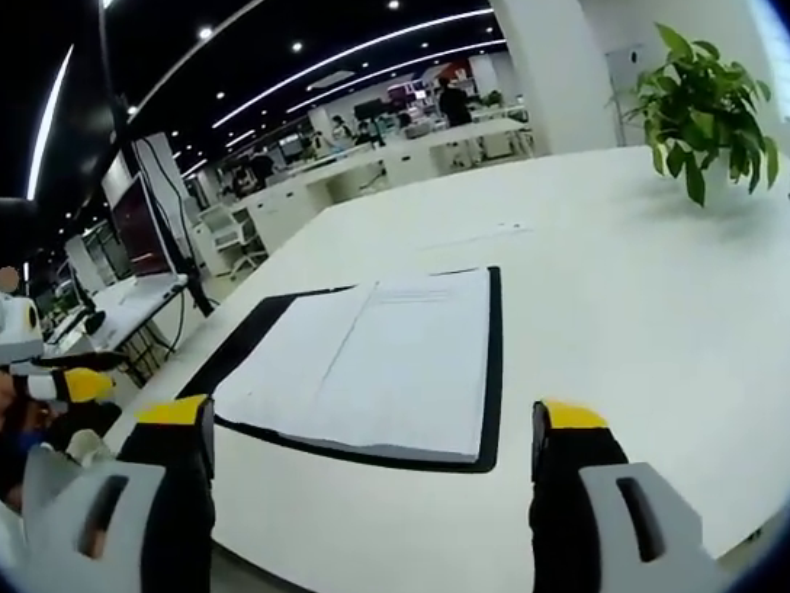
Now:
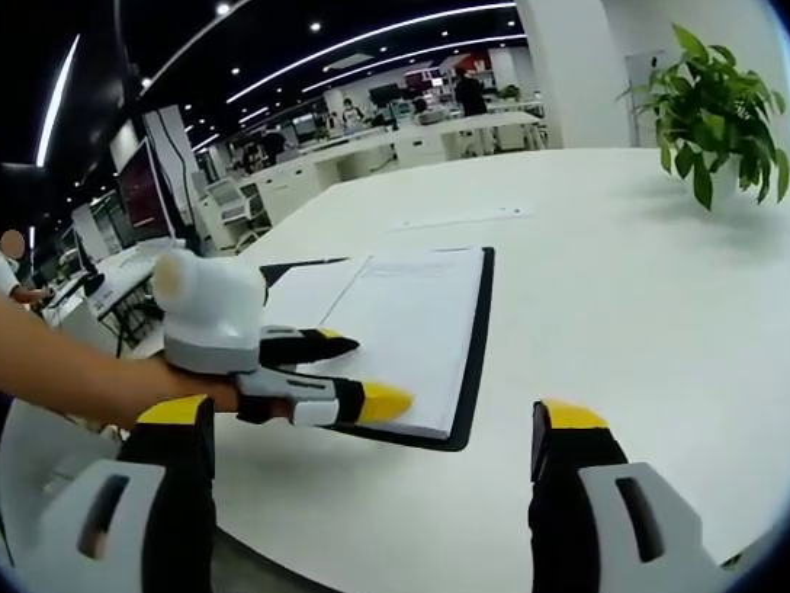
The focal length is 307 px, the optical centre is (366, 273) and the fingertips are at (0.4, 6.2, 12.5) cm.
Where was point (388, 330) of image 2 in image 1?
[404, 357]
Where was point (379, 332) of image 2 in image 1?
[395, 360]
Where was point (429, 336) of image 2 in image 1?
[446, 361]
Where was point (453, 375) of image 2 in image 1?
[475, 398]
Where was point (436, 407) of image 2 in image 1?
[461, 431]
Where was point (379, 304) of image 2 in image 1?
[392, 332]
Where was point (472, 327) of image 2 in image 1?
[488, 348]
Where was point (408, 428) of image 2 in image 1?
[435, 454]
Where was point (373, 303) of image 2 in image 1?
[386, 331]
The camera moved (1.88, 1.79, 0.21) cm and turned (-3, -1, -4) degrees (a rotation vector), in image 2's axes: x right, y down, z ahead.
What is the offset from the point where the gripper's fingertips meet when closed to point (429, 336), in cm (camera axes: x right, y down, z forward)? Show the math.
In image 1: (446, 361)
Lens distortion: too large to triangulate
Depth by eye ≈ 30.5 cm
Right of the camera ≈ 6.4 cm
Down from the camera ≈ 6.4 cm
From the fingertips = (right, down, depth) − fingertips = (6.4, 6.4, 30.5) − (0.4, 6.2, 12.5) = (6.0, 0.2, 18.0) cm
Is that point where the fingertips would close? no
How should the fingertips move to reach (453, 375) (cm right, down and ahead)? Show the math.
In image 1: (475, 398)
Lens distortion: too large to triangulate
Depth by eye ≈ 25.1 cm
Right of the camera ≈ 7.7 cm
Down from the camera ≈ 8.9 cm
From the fingertips = (right, down, depth) − fingertips = (7.7, 8.9, 25.1) − (0.4, 6.2, 12.5) = (7.3, 2.7, 12.6) cm
Is that point where the fingertips would close? no
